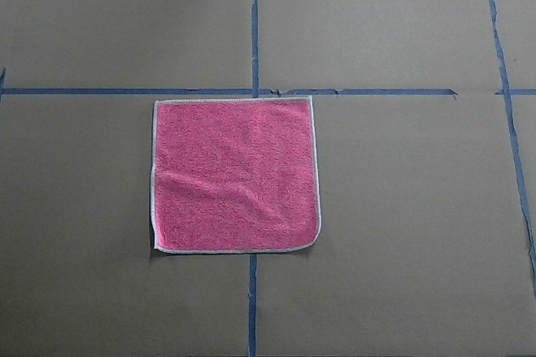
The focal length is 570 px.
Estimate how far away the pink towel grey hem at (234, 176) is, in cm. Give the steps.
Edges: (233, 98), (236, 253)
Real size ≈ 24.1 cm
Size in pixels = √((236 − 233)² + (253 − 98)²) = 155 px
Depth = focal length × real size / size in pixels = 570 × 24.1 / 155 = 88.6 cm
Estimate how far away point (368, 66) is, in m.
0.92
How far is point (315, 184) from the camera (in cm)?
84.2
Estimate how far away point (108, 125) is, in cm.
88.1
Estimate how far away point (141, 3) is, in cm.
95.1
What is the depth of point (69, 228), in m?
0.82
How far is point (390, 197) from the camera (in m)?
0.84
